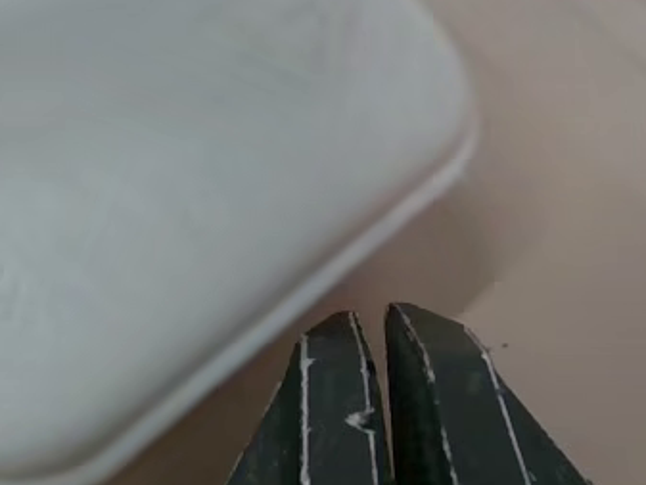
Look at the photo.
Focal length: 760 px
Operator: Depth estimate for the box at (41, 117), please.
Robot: It's 8.9 centimetres away.
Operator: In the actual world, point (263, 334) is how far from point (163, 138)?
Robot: About 2.7 centimetres, straight-line.
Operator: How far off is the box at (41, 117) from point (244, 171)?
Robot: approx 2.5 centimetres
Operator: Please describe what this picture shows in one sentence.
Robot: The picture shows a close-up, somewhat blurry view of a pale, smooth object with a rounded corner and a raised rim along its edge, resting on a beige-pink surface, with two dark gripper fingers with worn, light-coloured edges at the bottom.
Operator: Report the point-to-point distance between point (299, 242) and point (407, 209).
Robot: ~2.2 centimetres
